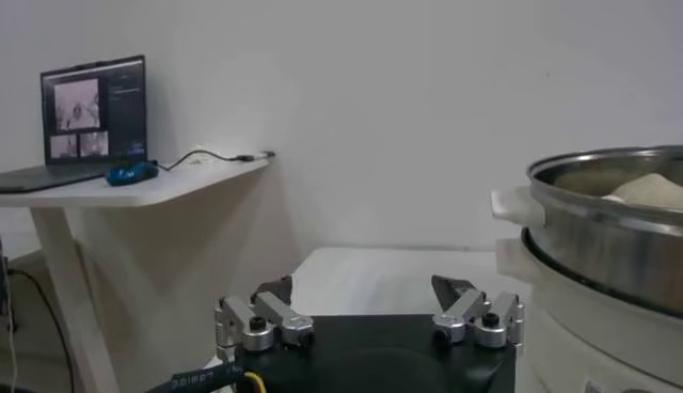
Prompt: Is the spot at pixel x=509, y=175 or is the spot at pixel x=644, y=263 the farther one from the camera?
[A] the spot at pixel x=509, y=175 [B] the spot at pixel x=644, y=263
Response: A

Prompt: is the camera less than 200 centimetres away from the spot at pixel x=176, y=347
[A] Yes [B] No
Response: A

Prompt: Identify the one closer to the camera: the spot at pixel x=557, y=274 or the spot at pixel x=265, y=90.
[A] the spot at pixel x=265, y=90 [B] the spot at pixel x=557, y=274
Response: B

Prompt: Range to the spot at pixel x=342, y=194?
[A] 76.7 centimetres [B] 32.0 centimetres [C] 49.6 centimetres [D] 118.8 centimetres
Response: A

Prompt: the spot at pixel x=365, y=67 further than 110 centimetres from cam
[A] No [B] Yes
Response: A

Prompt: Can you measure the spot at pixel x=509, y=175 to the spot at pixel x=342, y=194?
[A] 16.2 centimetres [B] 69.6 centimetres [C] 144.1 centimetres [D] 33.6 centimetres
Response: D

Prompt: Measure the spot at pixel x=176, y=347 to the spot at pixel x=557, y=274, straight line.
[A] 110.4 centimetres [B] 58.5 centimetres
Response: A

